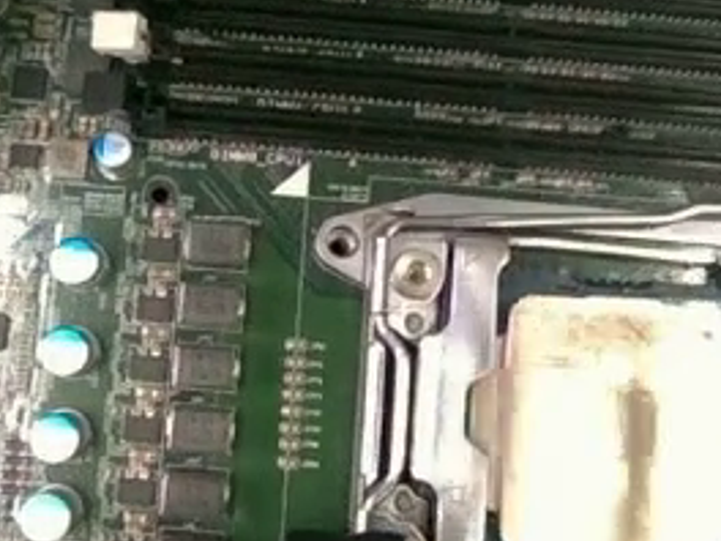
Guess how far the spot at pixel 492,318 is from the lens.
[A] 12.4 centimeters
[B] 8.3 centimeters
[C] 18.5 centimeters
C
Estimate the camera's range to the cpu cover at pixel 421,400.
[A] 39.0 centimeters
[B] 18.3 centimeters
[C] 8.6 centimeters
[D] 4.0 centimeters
B
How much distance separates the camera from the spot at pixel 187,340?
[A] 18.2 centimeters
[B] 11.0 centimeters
A
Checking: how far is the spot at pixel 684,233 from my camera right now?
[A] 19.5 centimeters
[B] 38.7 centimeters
A
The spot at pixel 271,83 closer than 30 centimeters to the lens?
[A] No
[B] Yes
B
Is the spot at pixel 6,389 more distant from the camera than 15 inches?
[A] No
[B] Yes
A
